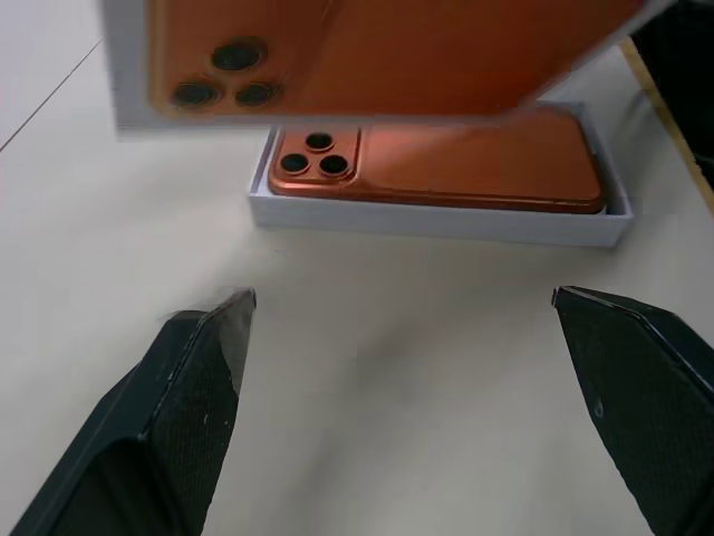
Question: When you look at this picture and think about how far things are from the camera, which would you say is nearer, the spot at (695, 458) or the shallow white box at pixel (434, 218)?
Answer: the spot at (695, 458)

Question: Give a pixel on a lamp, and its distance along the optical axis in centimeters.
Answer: not in frame

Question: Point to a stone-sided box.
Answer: not in view

